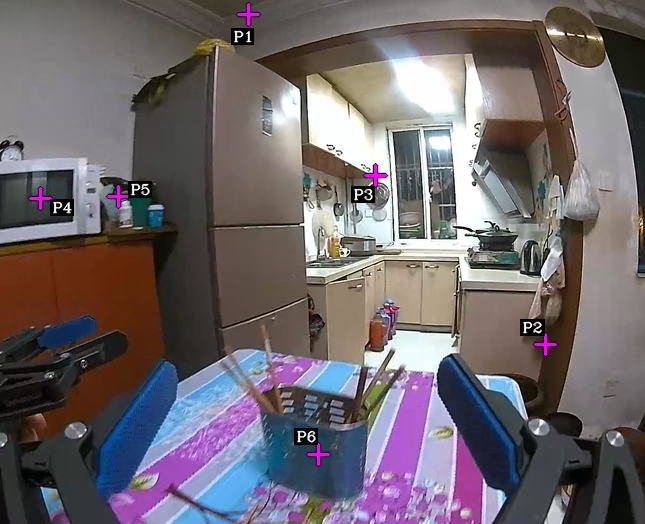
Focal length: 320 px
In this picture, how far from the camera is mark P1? 160.2 centimeters
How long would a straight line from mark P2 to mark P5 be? 211.5 centimeters
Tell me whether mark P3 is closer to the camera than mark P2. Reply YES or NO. NO
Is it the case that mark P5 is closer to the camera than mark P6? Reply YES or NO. NO
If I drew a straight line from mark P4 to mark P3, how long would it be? 328.9 centimeters
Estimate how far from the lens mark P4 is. 64.1 centimeters
